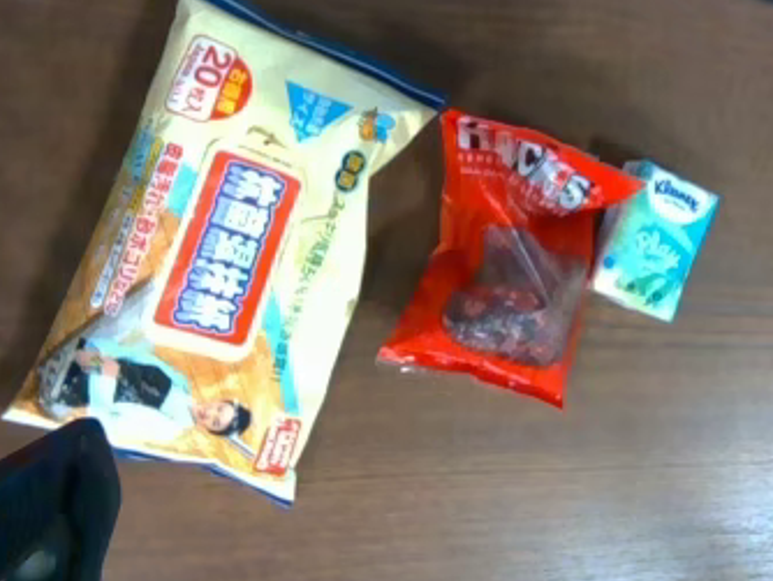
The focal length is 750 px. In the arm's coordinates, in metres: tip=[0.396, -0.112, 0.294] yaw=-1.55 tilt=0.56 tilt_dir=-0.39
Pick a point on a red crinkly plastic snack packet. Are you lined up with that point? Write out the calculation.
Red crinkly plastic snack packet: pixel (484, 327)
Going straight down, the gripper lands at: (347, 287)
Error right in the image: about 0.064 m
Error up in the image: about -0.018 m
Image right, in the arm's axes = (cos(yaw), sin(yaw)) = (cos(-1.55), sin(-1.55)) = (0.021, -1.000)
Image up, in the arm's axes = (-sin(yaw), cos(yaw)) = (1.000, 0.021)
Move = error right * image right + error up * image up = 0.064 * (0.021, -1.000) + (-0.018) * (1.000, 0.021) = (-0.017, -0.064) m
Target = tip + move = (0.396, -0.112) + (-0.017, -0.064) = (0.379, -0.176) m
Length of the move = sqrt((-0.017)^2 + (-0.064)^2) = 0.066 m
Lined up (within 0.02 m)? 0.066 >= 0.02, so no
